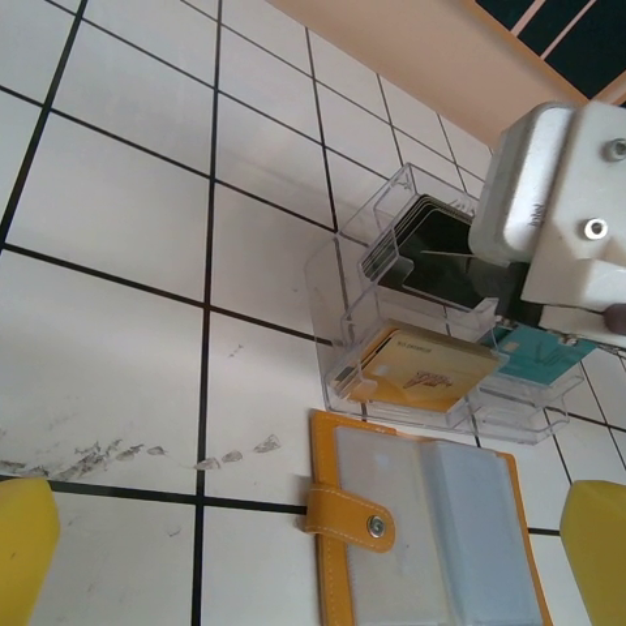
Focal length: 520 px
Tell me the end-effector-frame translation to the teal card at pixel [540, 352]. It's 15.5 centimeters right, 10.0 centimeters down and 22.6 centimeters forward.
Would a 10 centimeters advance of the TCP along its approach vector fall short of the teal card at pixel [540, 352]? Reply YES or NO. YES
